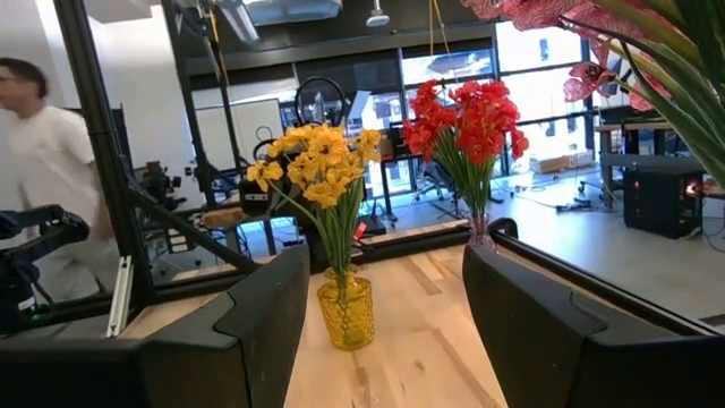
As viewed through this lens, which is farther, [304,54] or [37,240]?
[304,54]

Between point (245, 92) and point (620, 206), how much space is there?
14.717ft

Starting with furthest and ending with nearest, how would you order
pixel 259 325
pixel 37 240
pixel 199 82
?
1. pixel 199 82
2. pixel 37 240
3. pixel 259 325

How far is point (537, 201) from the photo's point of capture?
434.0cm

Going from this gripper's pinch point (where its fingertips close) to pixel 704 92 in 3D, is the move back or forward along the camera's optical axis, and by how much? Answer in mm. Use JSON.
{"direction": "forward", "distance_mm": 44}

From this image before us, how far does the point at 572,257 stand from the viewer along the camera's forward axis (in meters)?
2.681

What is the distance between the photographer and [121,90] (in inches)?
150.62

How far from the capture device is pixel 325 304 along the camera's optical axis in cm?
46.8

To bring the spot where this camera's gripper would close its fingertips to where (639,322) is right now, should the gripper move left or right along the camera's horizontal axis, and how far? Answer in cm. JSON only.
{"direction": "right", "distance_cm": 3.8}

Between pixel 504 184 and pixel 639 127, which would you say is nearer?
pixel 639 127

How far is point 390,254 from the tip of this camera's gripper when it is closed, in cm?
69.2

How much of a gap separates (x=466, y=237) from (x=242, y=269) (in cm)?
47.8

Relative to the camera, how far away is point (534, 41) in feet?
15.745

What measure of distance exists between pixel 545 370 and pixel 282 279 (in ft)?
0.183

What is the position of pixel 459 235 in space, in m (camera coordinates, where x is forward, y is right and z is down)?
(0.820, 0.220, 0.077)

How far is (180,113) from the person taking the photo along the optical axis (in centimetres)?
379.3

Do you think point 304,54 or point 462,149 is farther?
point 304,54

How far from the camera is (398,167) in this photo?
4534mm

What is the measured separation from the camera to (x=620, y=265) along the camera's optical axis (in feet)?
8.013

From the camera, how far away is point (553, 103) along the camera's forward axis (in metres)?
4.901

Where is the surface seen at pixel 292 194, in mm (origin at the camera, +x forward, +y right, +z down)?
(573, -105, -10)

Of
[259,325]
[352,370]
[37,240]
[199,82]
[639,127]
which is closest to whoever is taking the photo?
[259,325]

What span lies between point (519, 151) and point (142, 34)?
4.428 metres

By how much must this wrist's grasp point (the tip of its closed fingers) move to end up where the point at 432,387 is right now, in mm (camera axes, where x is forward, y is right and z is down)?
(274, 64, 177)

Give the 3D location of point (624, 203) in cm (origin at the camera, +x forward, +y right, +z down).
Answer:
(310.9, 225.4, 2.5)

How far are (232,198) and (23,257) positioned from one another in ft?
4.365

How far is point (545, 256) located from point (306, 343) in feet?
1.403
